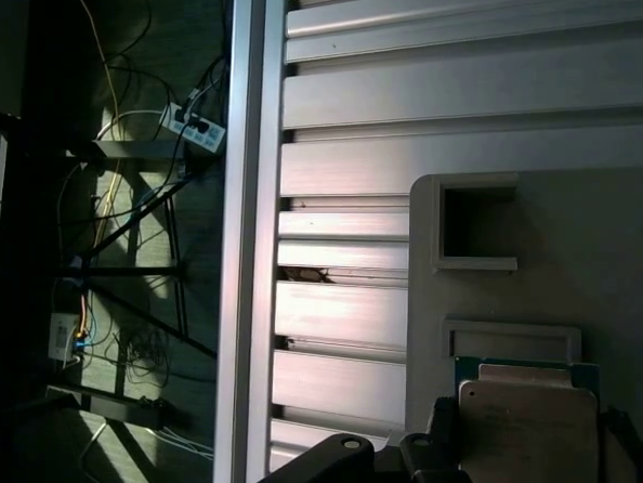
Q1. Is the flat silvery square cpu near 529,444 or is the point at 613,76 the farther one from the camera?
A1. The point at 613,76.

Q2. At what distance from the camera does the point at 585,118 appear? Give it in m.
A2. Approximately 0.209 m.

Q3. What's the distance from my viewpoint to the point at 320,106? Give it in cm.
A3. Approximately 23.6 cm.

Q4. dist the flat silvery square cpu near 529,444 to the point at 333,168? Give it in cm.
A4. Approximately 15.7 cm.

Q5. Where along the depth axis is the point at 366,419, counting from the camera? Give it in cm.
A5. Approximately 22.0 cm.

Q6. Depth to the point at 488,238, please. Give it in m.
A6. Approximately 0.192 m.

